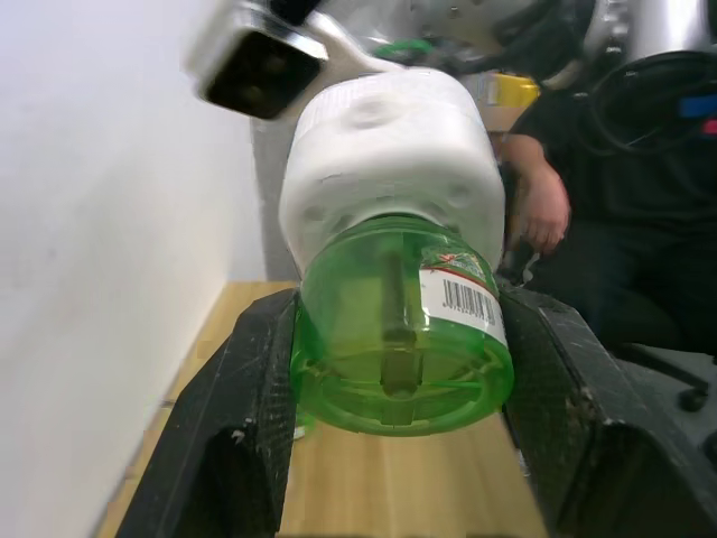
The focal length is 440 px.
the depth at the green bottle @ (398, 337)? Answer in cm. Answer in JSON.
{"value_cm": 6.9}

I'd like the distance from the camera to the barcode @ (471, 296). Answer in cm. Answer in JSON.
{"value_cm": 7.7}

Tell me the distance between the camera and the spot at (491, 290). Answer in cm. Answer in JSON.
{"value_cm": 8.3}

